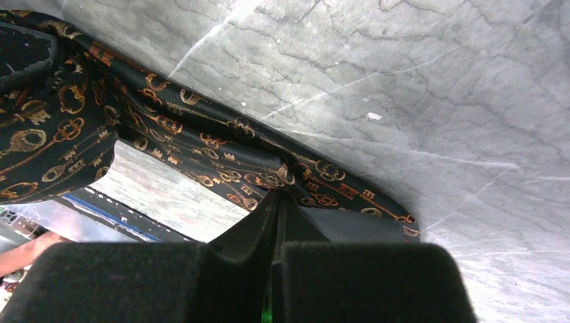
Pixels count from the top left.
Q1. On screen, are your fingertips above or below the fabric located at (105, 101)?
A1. below

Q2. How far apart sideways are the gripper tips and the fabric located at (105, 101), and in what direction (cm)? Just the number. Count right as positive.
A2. -7.1

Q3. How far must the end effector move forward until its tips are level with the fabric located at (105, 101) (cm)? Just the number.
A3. 1.4

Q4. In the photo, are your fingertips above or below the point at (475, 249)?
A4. above

